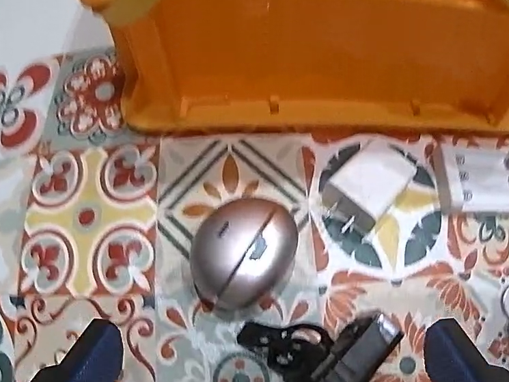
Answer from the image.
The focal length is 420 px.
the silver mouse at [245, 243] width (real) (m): 0.062
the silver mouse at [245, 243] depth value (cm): 20.9
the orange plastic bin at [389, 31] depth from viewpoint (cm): 19.8
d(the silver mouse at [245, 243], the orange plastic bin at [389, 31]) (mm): 132
